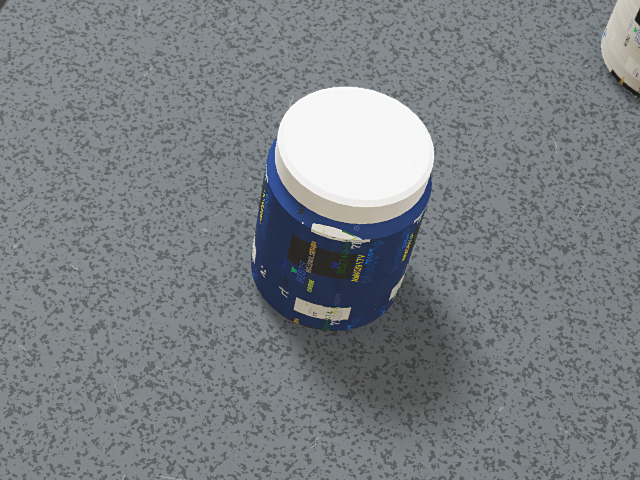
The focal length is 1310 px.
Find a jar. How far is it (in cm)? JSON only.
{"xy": [341, 207], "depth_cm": 52.1}
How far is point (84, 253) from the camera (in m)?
0.600
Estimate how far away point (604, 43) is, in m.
0.717
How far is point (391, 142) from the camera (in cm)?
54.0
